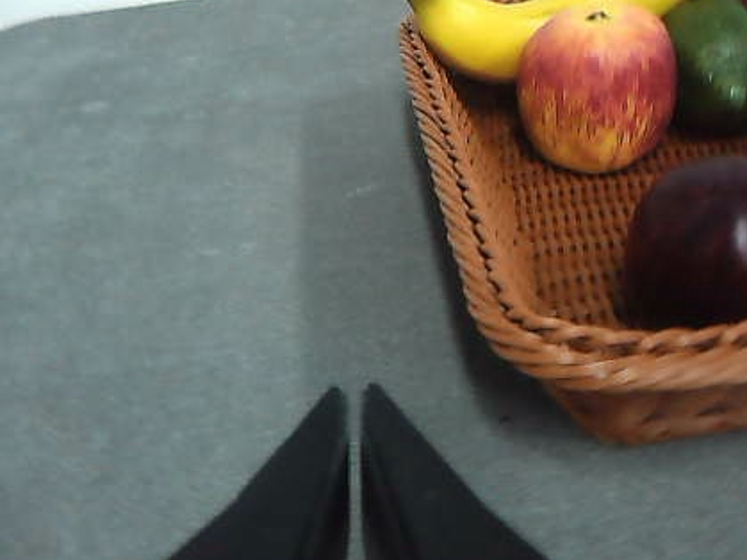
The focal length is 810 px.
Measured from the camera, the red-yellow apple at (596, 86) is 13.4 in away.
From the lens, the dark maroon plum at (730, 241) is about 9.7 in away.
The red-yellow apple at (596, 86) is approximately 2.7 in in width.
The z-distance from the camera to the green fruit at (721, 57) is 14.3 in.
